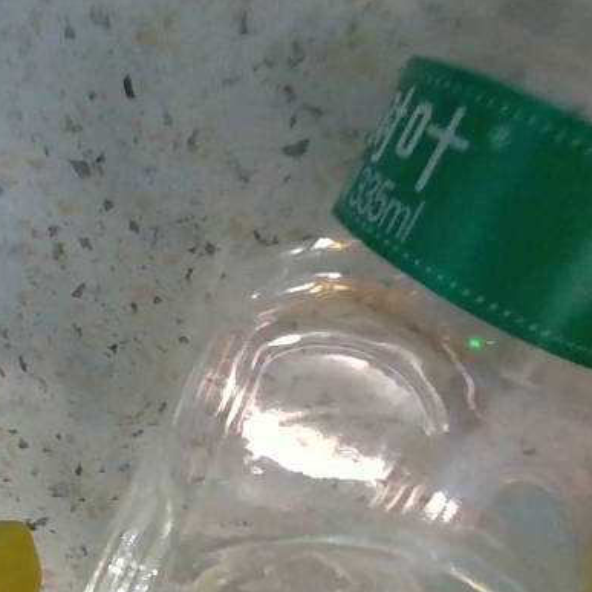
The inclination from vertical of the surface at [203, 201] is 90 degrees.
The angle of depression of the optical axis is 72 degrees.
